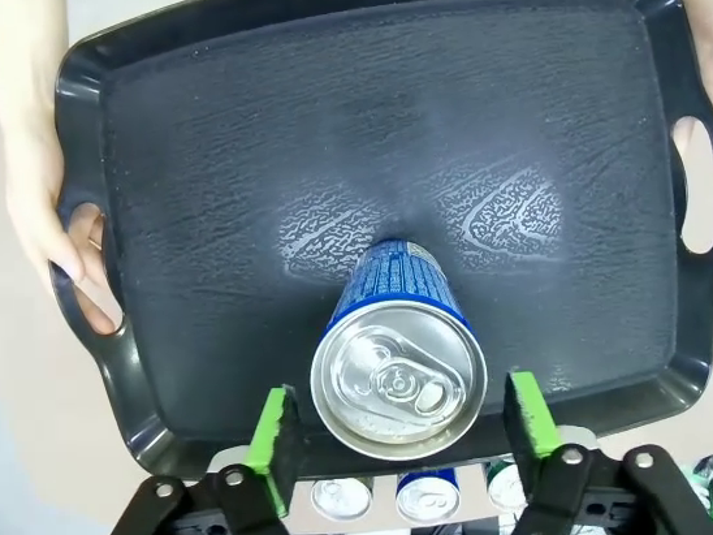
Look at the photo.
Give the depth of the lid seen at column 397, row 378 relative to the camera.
The lid seen at column 397, row 378 sits about 0.127 m away.
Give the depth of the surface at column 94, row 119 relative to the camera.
The surface at column 94, row 119 sits about 0.259 m away.
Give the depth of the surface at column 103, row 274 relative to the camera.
The surface at column 103, row 274 sits about 0.276 m away.
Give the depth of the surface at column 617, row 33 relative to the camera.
The surface at column 617, row 33 sits about 0.224 m away.
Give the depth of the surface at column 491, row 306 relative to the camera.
The surface at column 491, row 306 sits about 0.271 m away.
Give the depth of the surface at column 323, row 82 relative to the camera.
The surface at column 323, row 82 sits about 0.249 m away.
